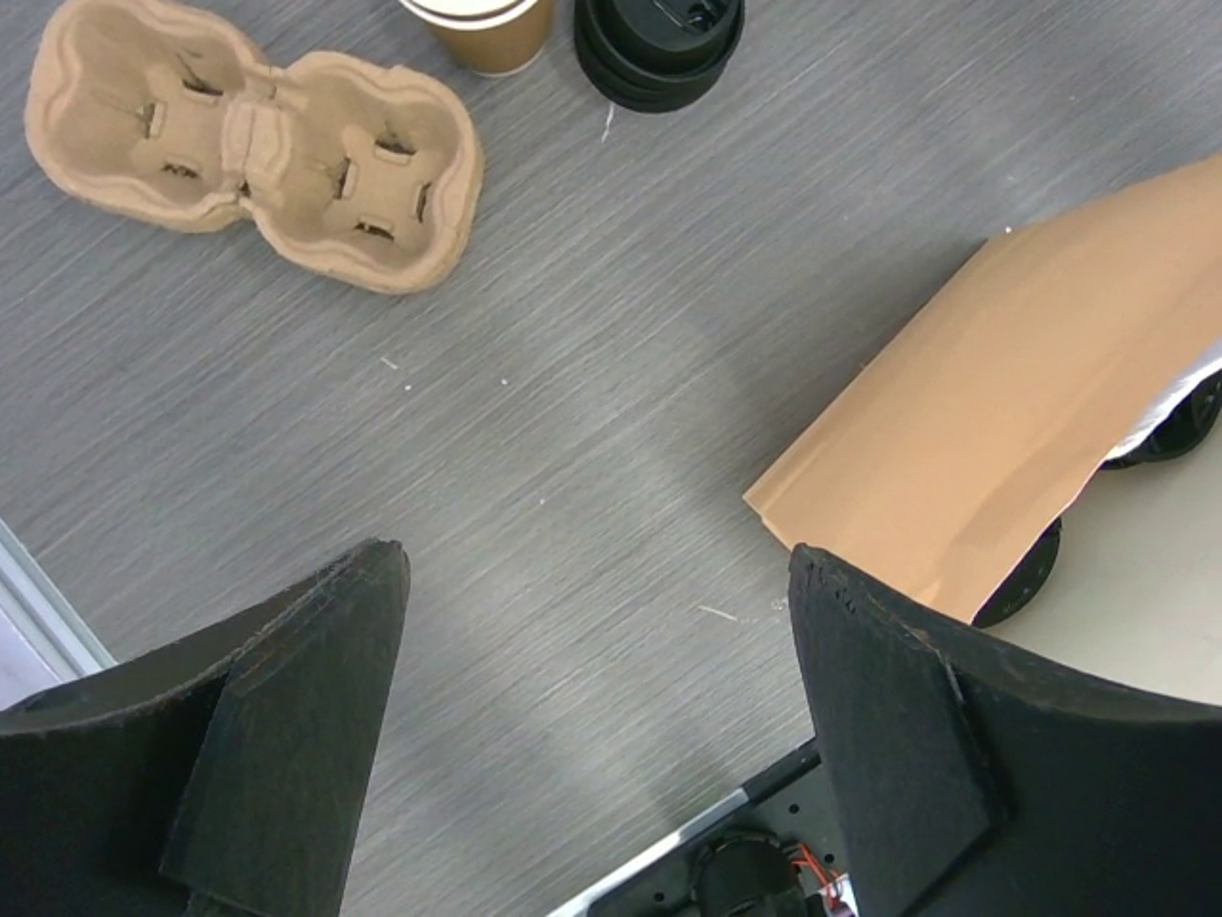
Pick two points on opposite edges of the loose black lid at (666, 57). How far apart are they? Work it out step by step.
Physical size ≈ 8.2 cm
Edges: (577, 57), (730, 57)
Apparent size = 730 − 577 = 153 px
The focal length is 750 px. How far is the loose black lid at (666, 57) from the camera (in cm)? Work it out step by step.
Depth = focal length × physical size / apparent size = 750 × 8.2 / 153 = 40.2 cm
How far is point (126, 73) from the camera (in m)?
0.38
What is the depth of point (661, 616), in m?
0.45
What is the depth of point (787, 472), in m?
0.41
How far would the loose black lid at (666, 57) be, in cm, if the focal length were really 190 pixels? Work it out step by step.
Depth = focal length × physical size / apparent size = 190 × 8.2 / 153 = 10.2 cm
